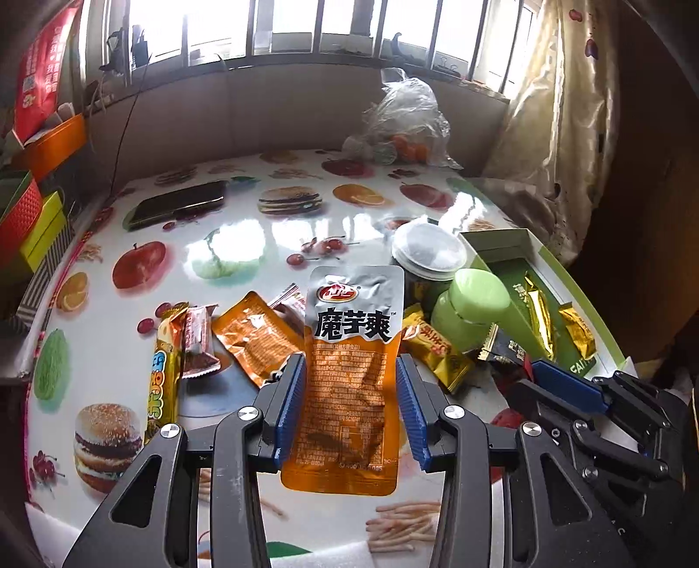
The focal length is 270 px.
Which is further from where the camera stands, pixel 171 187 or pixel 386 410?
pixel 171 187

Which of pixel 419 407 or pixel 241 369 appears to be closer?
pixel 419 407

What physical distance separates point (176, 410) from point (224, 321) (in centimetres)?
9.2

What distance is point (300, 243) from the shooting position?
0.988 ft

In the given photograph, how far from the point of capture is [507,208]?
0.60 metres

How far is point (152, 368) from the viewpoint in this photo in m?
0.16

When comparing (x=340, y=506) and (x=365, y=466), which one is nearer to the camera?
(x=365, y=466)

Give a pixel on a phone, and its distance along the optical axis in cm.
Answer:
[177,210], 32.4 cm

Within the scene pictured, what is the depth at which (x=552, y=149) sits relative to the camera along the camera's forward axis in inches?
18.75

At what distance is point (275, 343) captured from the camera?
0.21 meters

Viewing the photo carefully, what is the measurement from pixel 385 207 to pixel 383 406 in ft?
1.04

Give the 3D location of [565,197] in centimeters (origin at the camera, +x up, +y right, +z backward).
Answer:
(24.9, 56.5, -49.3)

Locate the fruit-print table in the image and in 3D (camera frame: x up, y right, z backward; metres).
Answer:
(210, 262), at (0.034, -0.152, -0.269)

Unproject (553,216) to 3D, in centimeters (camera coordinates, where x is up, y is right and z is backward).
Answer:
(21.4, 56.7, -55.7)

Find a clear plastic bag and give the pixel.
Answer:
(402, 127)

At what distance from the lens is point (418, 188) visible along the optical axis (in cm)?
43.2

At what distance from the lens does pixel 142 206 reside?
32.7 centimetres

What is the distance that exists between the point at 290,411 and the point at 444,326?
162 millimetres

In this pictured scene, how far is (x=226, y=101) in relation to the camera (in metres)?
0.41

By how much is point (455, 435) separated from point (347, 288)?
0.310 ft
